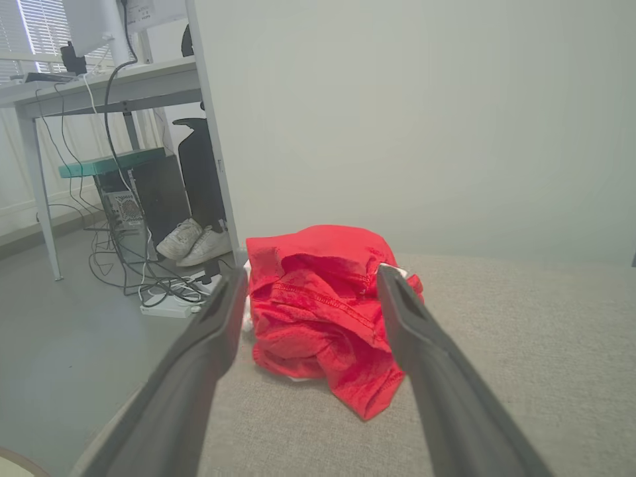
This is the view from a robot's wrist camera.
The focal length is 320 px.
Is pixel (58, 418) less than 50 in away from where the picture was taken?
yes

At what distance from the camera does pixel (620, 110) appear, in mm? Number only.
576

